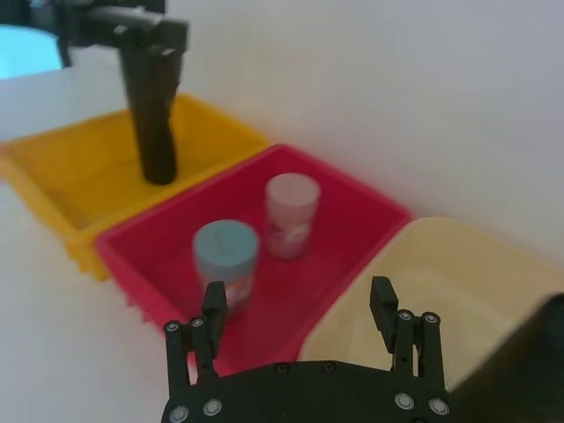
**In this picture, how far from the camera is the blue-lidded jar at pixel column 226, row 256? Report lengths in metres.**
The depth is 0.278 m.

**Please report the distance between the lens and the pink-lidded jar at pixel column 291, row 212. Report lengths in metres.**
Maybe 0.337 m.

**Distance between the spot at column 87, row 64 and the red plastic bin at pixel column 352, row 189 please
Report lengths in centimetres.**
Just about 60.4 cm.

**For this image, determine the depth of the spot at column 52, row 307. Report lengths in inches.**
About 12.3 in from the camera.

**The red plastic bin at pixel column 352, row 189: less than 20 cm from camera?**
no

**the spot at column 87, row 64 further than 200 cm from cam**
no

